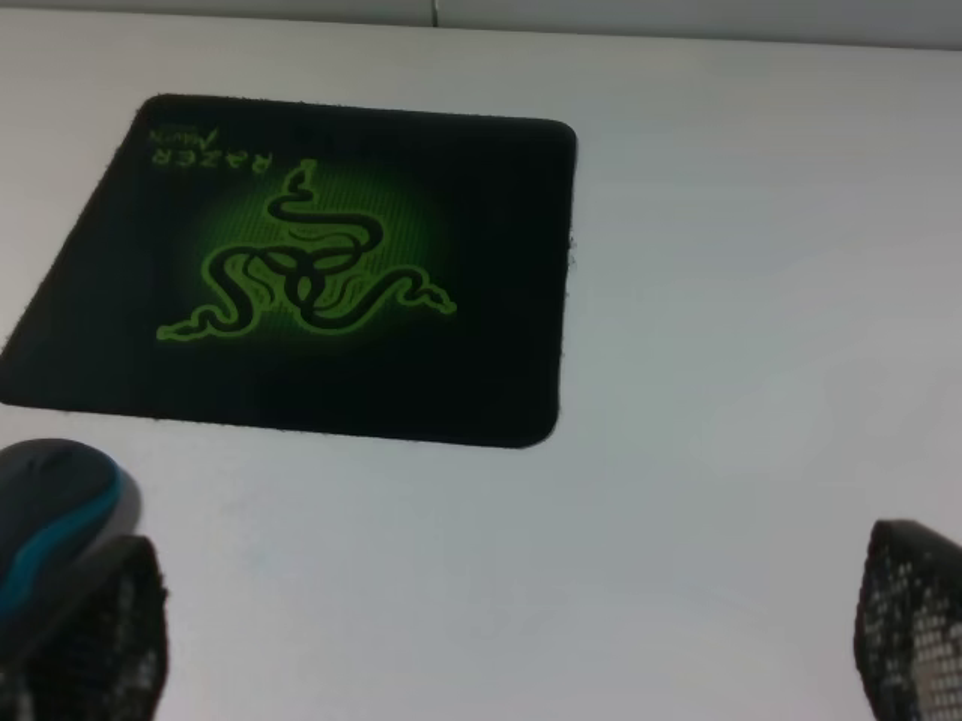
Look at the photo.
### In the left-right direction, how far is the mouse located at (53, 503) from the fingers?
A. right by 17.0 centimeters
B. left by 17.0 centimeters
B. left by 17.0 centimeters

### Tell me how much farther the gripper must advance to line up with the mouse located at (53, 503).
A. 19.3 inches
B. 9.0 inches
B. 9.0 inches

